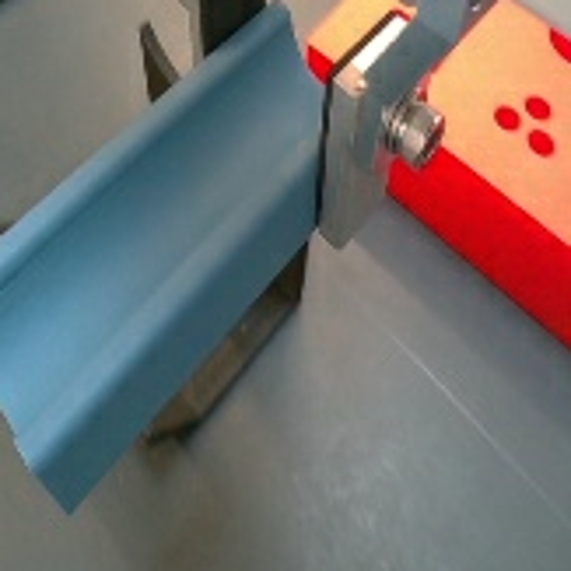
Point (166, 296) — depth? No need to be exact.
120 millimeters
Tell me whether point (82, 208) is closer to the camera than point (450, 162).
yes
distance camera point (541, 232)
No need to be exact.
280 millimeters
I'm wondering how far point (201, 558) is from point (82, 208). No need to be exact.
171 millimeters
